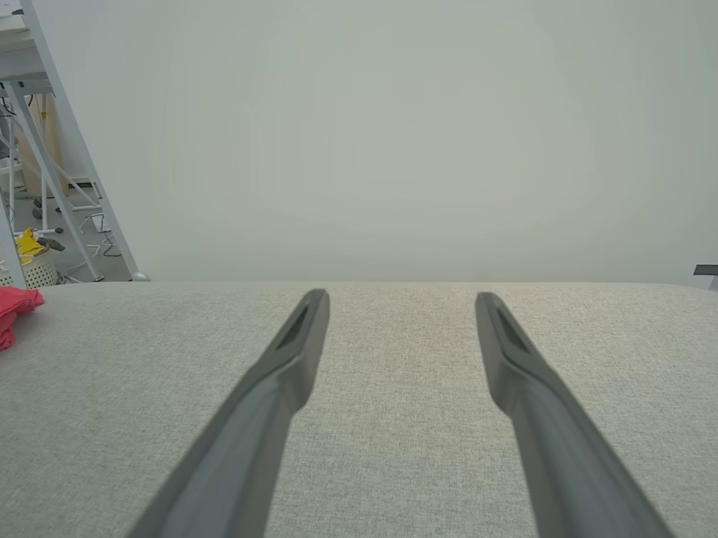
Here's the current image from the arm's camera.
The point at (x=643, y=471) lies at roughly 0.22 meters from the camera.
Of the point at (x=699, y=341) and the point at (x=438, y=239), the lower depth value goes to the point at (x=699, y=341).
The distance from the point at (x=643, y=471) to the point at (x=699, y=341) is 0.19 meters.
By my estimate, the point at (x=353, y=241) is 0.71 meters from the camera.
